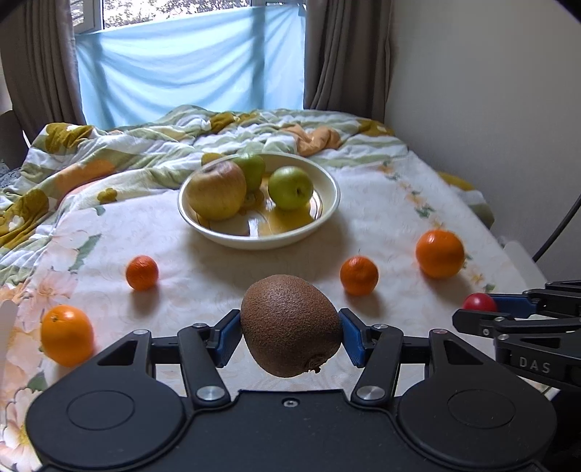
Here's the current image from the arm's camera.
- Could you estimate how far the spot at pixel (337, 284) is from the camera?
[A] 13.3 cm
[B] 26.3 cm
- [B] 26.3 cm
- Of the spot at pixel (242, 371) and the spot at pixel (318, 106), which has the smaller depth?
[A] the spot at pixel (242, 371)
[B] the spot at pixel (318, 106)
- [A] the spot at pixel (242, 371)
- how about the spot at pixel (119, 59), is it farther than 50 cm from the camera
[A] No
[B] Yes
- [B] Yes
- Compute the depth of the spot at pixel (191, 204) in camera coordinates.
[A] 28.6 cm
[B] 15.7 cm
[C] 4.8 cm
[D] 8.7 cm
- [A] 28.6 cm
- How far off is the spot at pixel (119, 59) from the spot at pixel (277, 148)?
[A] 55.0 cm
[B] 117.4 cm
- [B] 117.4 cm
